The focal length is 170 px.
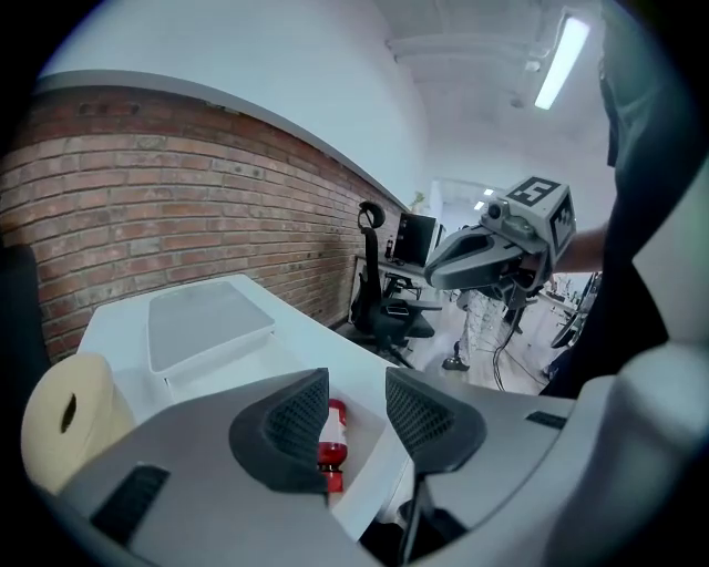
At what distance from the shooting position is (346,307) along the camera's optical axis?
1.76 m

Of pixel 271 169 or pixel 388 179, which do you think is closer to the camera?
pixel 271 169

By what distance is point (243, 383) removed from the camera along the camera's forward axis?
0.676 feet

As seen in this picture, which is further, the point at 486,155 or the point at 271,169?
the point at 486,155

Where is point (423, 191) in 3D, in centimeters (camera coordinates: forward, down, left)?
(251.2, -159.1, -111.9)

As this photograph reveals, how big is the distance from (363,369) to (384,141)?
5.545ft

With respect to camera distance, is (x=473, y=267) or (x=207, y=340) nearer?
(x=473, y=267)

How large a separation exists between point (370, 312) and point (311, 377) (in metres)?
0.96

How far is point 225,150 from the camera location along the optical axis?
17.75 inches

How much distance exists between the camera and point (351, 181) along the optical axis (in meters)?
1.21

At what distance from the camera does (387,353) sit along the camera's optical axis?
138.5 centimetres

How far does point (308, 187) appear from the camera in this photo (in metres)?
0.89

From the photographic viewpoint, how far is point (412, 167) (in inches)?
76.12

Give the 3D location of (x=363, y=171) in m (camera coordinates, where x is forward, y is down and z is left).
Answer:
(1.092, -0.838, -0.046)

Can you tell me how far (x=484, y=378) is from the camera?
131.4 centimetres

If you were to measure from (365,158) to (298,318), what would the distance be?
1.20 m

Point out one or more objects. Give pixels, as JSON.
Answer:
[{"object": "small bottle", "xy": [331, 443]}]

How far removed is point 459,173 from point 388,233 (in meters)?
1.67
